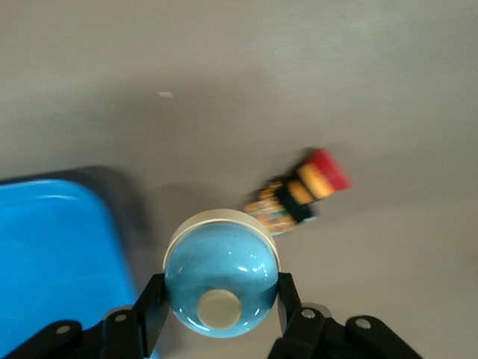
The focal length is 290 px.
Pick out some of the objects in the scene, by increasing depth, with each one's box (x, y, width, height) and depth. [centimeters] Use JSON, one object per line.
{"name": "red and yellow package", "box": [243, 149, 108, 86], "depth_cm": 22.1}
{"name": "blue plastic tray", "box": [0, 180, 137, 177], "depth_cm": 26.2}

